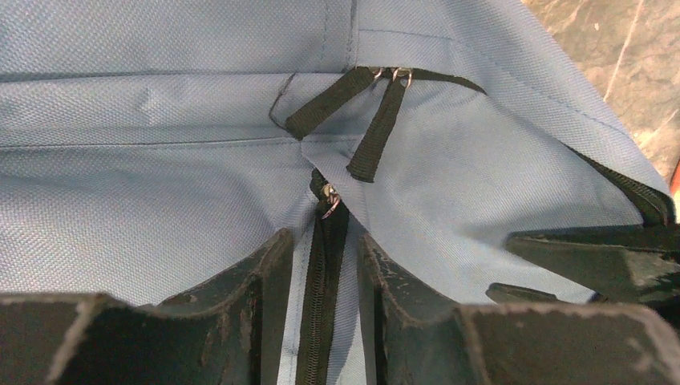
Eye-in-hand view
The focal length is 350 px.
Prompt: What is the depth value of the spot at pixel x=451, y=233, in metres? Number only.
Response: 0.199

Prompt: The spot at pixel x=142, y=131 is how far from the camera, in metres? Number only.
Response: 0.122

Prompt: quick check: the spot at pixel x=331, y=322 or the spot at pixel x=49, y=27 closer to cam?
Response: spot at pixel x=49, y=27

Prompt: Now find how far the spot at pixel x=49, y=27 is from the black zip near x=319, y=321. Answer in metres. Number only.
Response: 0.136

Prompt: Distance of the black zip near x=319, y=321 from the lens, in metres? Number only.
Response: 0.146

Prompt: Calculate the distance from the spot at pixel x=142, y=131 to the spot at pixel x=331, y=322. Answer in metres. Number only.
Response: 0.105

